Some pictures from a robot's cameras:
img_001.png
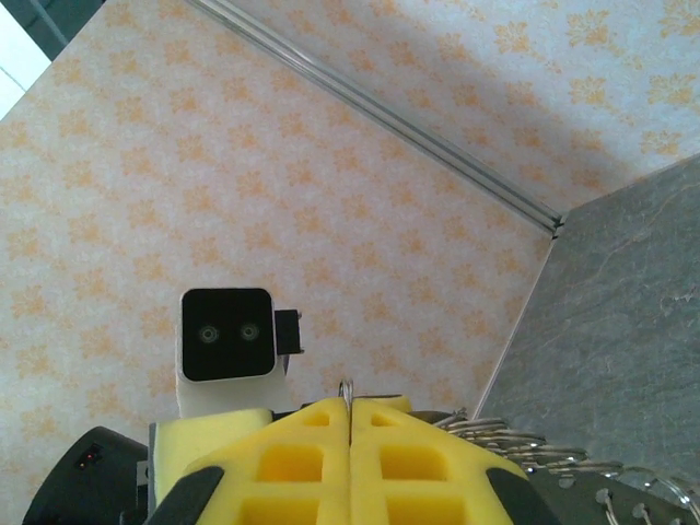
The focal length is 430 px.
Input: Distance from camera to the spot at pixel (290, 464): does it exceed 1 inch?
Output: yes
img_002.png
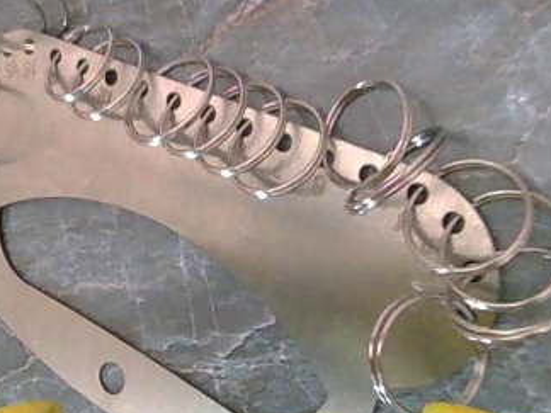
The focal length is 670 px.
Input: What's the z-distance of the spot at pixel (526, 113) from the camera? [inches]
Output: The spot at pixel (526, 113) has a depth from the camera of 4.8 inches.
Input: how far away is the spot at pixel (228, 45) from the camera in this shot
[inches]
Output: The camera depth at the spot at pixel (228, 45) is 5.9 inches.
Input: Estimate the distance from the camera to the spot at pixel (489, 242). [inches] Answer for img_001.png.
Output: From where the picture was taken, the spot at pixel (489, 242) is about 33.1 inches away.
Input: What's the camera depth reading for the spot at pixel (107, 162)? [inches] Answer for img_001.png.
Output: Relative to the camera, the spot at pixel (107, 162) sits at a depth of 28.9 inches.
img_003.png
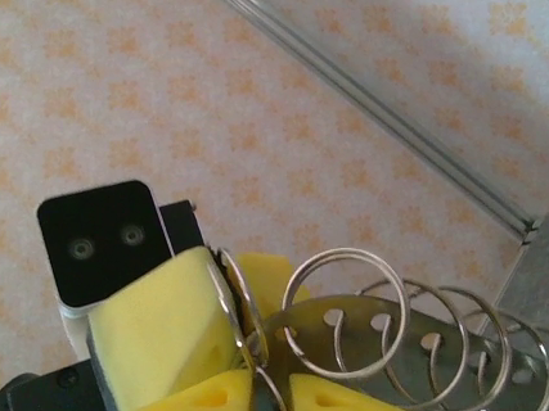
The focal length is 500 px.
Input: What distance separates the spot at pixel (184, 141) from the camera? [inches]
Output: In camera coordinates, the spot at pixel (184, 141) has a depth of 31.2 inches.
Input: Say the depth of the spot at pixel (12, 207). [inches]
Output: Measured from the camera, the spot at pixel (12, 207) is 28.3 inches away.
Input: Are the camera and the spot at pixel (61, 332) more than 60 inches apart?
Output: no
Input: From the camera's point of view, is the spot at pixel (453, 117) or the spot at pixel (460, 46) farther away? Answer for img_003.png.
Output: Out of the spot at pixel (460, 46) and the spot at pixel (453, 117), the one further from the camera is the spot at pixel (453, 117).
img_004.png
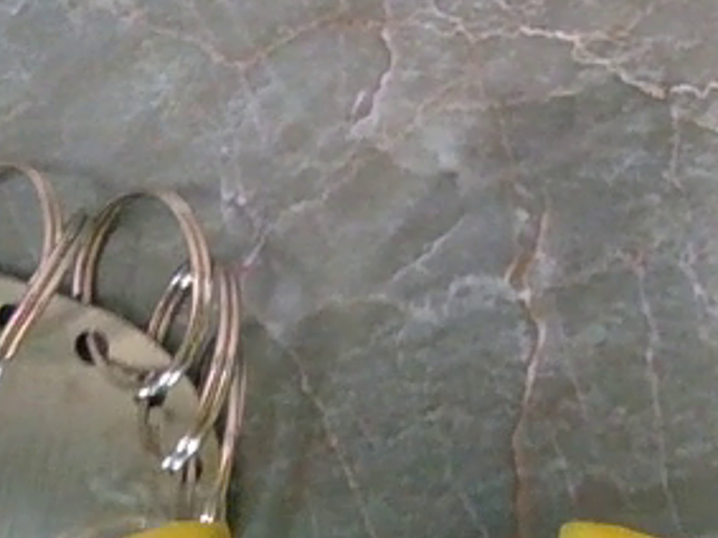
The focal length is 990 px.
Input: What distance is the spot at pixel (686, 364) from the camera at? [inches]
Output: Looking through the camera, the spot at pixel (686, 364) is about 4.2 inches away.
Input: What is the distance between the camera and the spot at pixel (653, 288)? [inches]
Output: In camera coordinates, the spot at pixel (653, 288) has a depth of 4.2 inches.
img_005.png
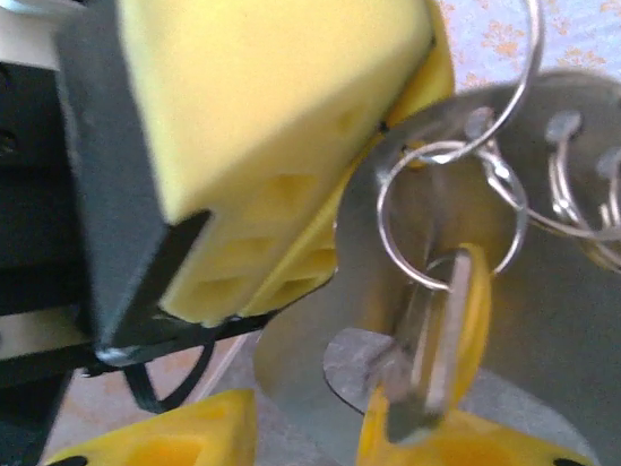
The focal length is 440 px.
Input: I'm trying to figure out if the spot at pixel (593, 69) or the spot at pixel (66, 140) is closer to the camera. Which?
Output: Comparing how far the spot at pixel (593, 69) and the spot at pixel (66, 140) are from the camera, the nearer is the spot at pixel (66, 140).
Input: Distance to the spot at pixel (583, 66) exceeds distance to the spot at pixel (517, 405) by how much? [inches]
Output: The depth gap between the spot at pixel (517, 405) and the farther spot at pixel (583, 66) is 6.3 inches.
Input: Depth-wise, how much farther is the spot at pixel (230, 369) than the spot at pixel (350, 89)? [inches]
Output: The spot at pixel (230, 369) is farther from the camera than the spot at pixel (350, 89) by 24.8 inches.
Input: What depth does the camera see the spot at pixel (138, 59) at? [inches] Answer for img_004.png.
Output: Measured from the camera, the spot at pixel (138, 59) is 4.5 inches away.
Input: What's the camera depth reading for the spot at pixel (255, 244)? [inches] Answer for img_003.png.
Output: The z-distance from the camera to the spot at pixel (255, 244) is 30.9 inches.
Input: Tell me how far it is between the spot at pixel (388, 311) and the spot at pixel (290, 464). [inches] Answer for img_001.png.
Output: The real-world distance between the spot at pixel (388, 311) and the spot at pixel (290, 464) is approximately 28.2 inches.
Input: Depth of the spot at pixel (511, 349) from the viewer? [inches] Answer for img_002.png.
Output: Along the camera's viewing axis, the spot at pixel (511, 349) is 4.9 inches out.
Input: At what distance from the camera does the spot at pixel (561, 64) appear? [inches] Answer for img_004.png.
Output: In camera coordinates, the spot at pixel (561, 64) has a depth of 4.2 inches.
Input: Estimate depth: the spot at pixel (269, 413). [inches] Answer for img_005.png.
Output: Seen from the camera, the spot at pixel (269, 413) lies at a depth of 21.8 inches.
